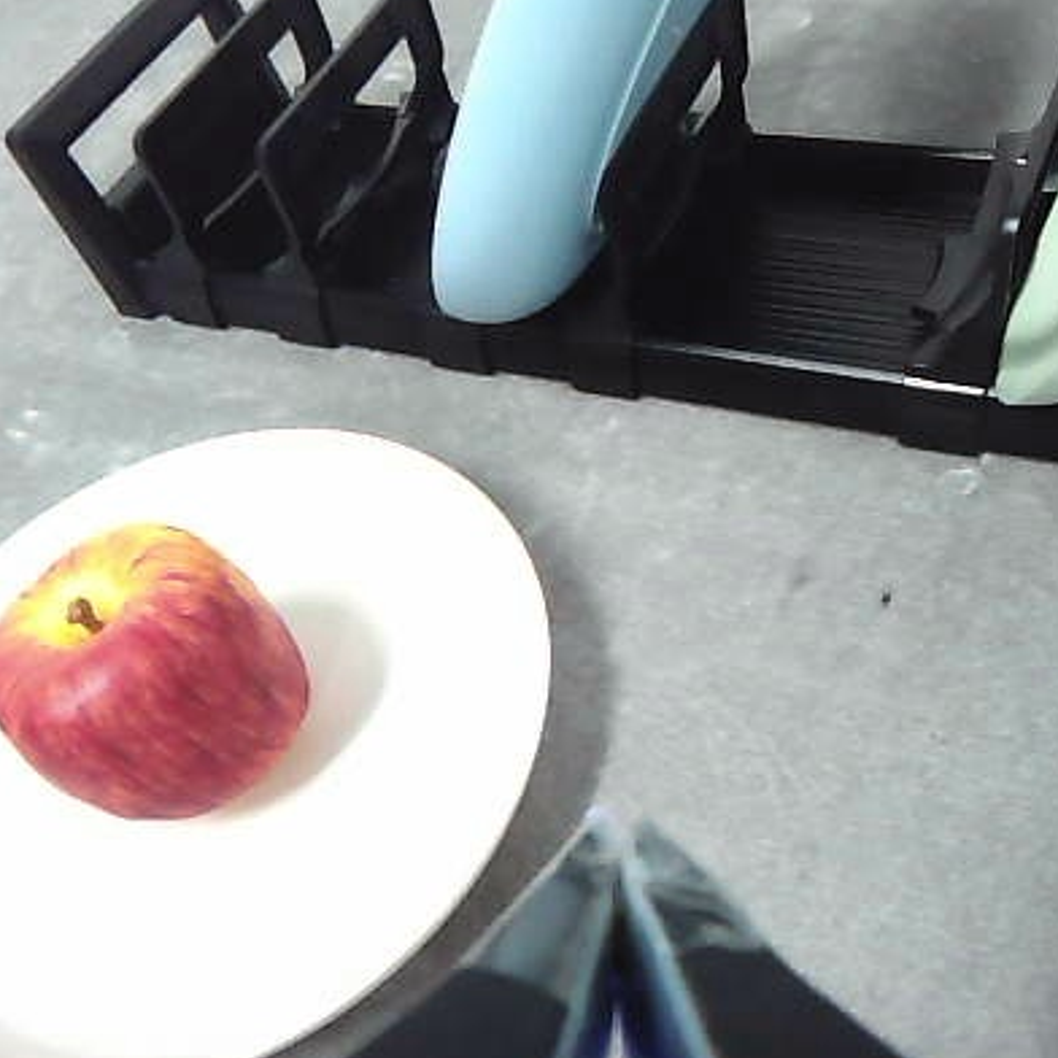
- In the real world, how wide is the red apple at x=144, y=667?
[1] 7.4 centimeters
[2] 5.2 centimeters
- 1
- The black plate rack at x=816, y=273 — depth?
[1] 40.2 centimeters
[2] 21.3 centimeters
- 1
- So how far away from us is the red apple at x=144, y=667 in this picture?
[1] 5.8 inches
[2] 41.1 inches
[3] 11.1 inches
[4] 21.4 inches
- 3
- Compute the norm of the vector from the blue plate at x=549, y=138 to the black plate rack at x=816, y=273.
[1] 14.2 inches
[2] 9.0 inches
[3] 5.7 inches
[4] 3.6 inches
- 3
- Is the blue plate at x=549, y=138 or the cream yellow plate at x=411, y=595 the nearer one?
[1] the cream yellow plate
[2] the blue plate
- 2
